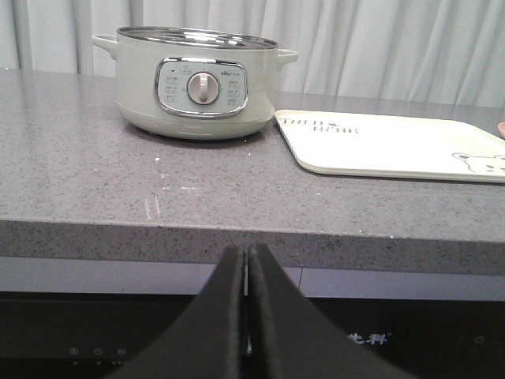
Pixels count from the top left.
- The pot is how far from the camera?
- 19.2 inches.
- If you want to line up with the pot, is it a left or a right move?
- Left.
